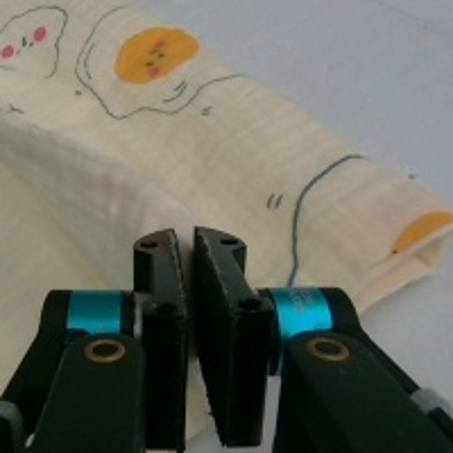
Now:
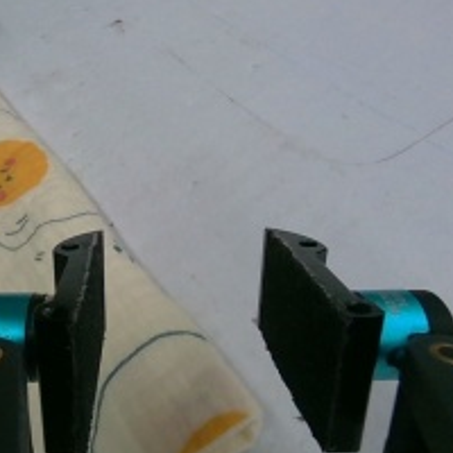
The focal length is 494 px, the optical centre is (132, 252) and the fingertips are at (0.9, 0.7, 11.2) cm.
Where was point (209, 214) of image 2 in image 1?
[354, 87]
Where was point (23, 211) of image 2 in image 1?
[181, 79]
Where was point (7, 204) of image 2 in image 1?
[162, 76]
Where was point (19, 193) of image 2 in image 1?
[174, 65]
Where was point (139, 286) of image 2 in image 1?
[307, 126]
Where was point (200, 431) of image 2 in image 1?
[414, 224]
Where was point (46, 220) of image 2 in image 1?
[208, 81]
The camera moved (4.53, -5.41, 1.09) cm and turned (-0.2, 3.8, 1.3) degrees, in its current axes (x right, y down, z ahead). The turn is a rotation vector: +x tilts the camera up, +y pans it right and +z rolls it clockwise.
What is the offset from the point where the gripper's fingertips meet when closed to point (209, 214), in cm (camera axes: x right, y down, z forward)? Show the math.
Same point in image 1: (354, 87)
Lens distortion: small
Corrected for the turn = (354, 87) rotated by (0.2, -3.8, -1.3) degrees = (312, 85)
Shift in y = 85 - 214 = -129 px
Pixels from centre = 85 - 252 = -167 px
Depth = (focal length * move down - pixels from centre * move ahead) / shift = (494 * (-5.41) - (-167) * 1.09) / (-129) = (-2672.54 - (-182.03)) / (-129) = -2490.51 / (-129) = 19.3 cm
Right of the camera = (x - centre x) * depth / focal length = (209 - 132) * 19.3 / 494 = 3.0 cm
Down from the camera = (y - centre y) * depth / focal length = (214 - 252) * 19.3 / 494 = -1.5 cm
Offset = (right, down, depth) - fingertips = (3.0, -1.5, 19.3) - (0.9, 0.7, 11.2) = (2.1, -2.2, 8.1) cm
Between the fingers? no
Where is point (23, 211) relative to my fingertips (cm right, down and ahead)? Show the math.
Same point in image 1: (181, 79)
Lens distortion: small
Corrected for the turn = (181, 79) rotated by (0.2, -3.8, -1.3) degrees = (144, 77)
Shift in y = 77 - 211 = -134 px
Pixels from centre = 77 - 252 = -175 px
Depth = (focal length * move down - pixels from centre * move ahead) / shift = (494 * (-5.41) - (-175) * 1.09) / (-134) = (-2672.54 - (-190.75)) / (-134) = -2481.79 / (-134) = 18.5 cm
Right of the camera = (x - centre x) * depth / focal length = (23 - 132) * 18.5 / 494 = -4.1 cm
Down from the camera = (y - centre y) * depth / focal length = (211 - 252) * 18.5 / 494 = -1.5 cm
Offset = (right, down, depth) - fingertips = (-4.1, -1.5, 18.5) - (0.9, 0.7, 11.2) = (-5.0, -2.2, 7.3) cm
Between the fingers? no
